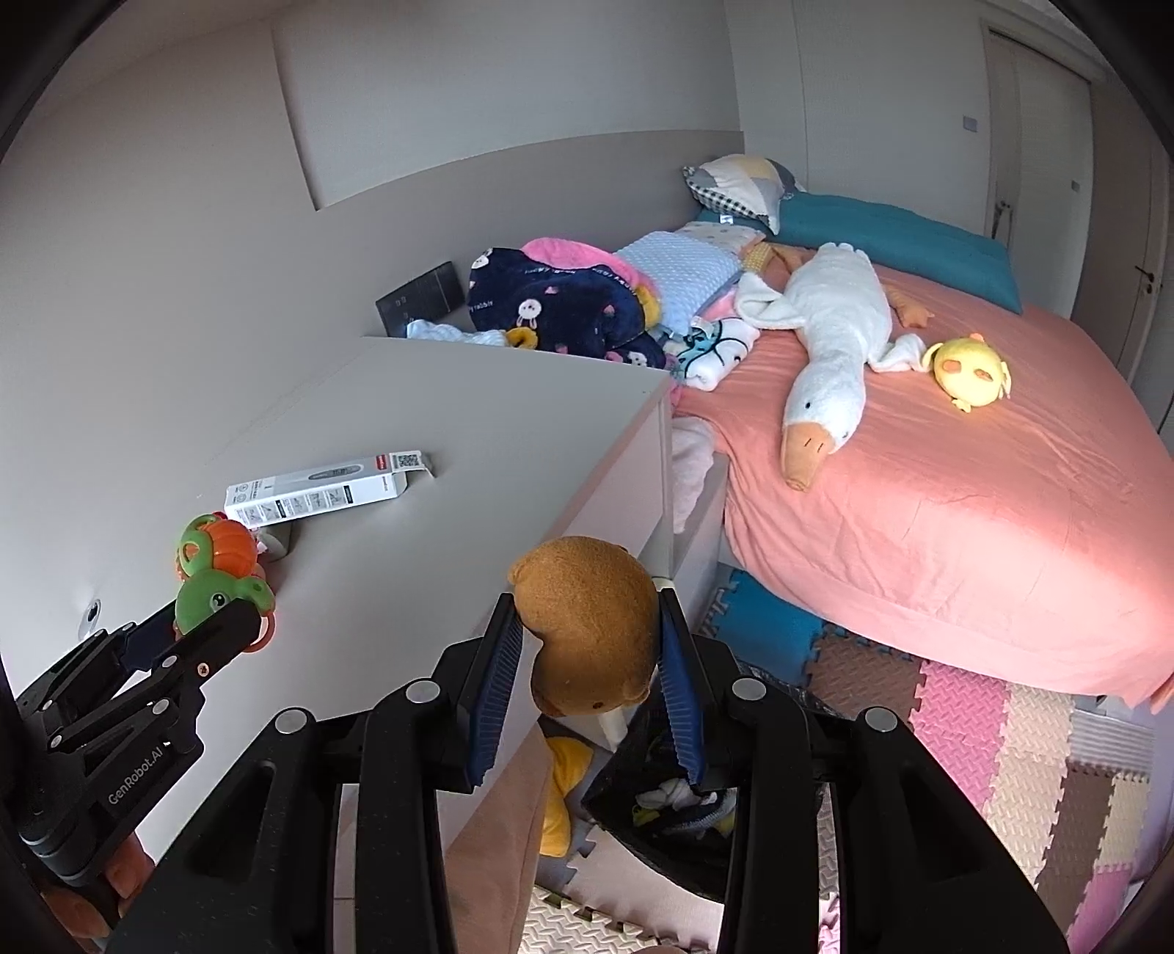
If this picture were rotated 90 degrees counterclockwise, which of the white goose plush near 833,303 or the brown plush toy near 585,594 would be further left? the white goose plush
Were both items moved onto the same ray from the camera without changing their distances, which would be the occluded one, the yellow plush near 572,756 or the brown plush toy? the yellow plush
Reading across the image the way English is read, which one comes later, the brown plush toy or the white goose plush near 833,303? the white goose plush
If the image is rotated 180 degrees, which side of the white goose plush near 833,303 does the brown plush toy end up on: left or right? right
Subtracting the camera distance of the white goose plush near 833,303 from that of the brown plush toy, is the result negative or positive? negative
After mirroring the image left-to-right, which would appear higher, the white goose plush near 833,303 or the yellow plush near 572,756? the white goose plush
